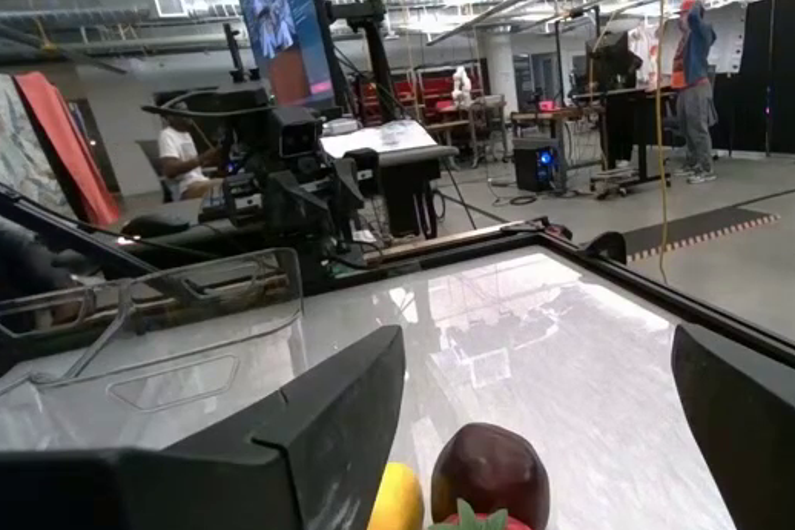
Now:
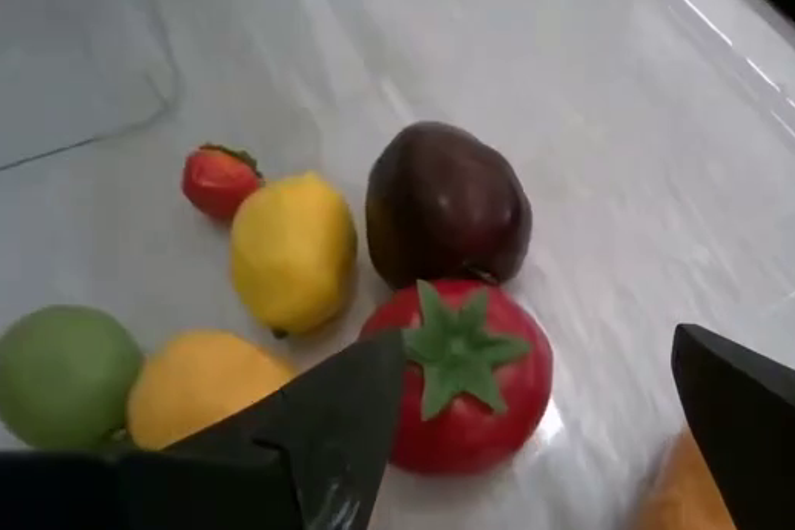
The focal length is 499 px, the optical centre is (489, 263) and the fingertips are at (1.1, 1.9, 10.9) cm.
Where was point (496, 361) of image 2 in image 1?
out of view
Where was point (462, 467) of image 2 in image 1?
out of view
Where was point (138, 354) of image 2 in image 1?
out of view
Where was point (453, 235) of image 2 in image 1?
[489, 483]
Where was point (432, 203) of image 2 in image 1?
[474, 462]
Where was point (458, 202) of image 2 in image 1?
[492, 460]
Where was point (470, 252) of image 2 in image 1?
[501, 498]
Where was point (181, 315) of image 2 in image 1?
out of view
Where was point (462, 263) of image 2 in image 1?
[495, 506]
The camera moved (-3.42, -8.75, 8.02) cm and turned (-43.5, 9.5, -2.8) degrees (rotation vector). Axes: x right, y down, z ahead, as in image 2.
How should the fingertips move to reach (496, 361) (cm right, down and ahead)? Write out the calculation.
Match in image 1: out of view, so can't triangulate
Estimated depth ~ 16.7 cm
Right of the camera = (x - centre x) * depth / focal length = (496 - 489) * 16.7 / 499 = 0.2 cm
Down from the camera = (y - centre y) * depth / focal length = (361 - 263) * 16.7 / 499 = 3.3 cm
From the fingertips = (right, down, depth) - fingertips = (0.2, 3.3, 16.7) - (1.1, 1.9, 10.9) = (-0.9, 1.4, 5.8) cm
Between the fingers? no
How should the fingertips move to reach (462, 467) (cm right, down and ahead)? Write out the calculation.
Match in image 1: out of view, so can't triangulate
Estimated depth ~ 16.2 cm
Right of the camera = (x - centre x) * depth / focal length = (462 - 489) * 16.2 / 499 = -0.9 cm
Down from the camera = (y - centre y) * depth / focal length = (467 - 263) * 16.2 / 499 = 6.6 cm
From the fingertips = (right, down, depth) - fingertips = (-0.9, 6.6, 16.2) - (1.1, 1.9, 10.9) = (-2.0, 4.7, 5.3) cm
Between the fingers? no
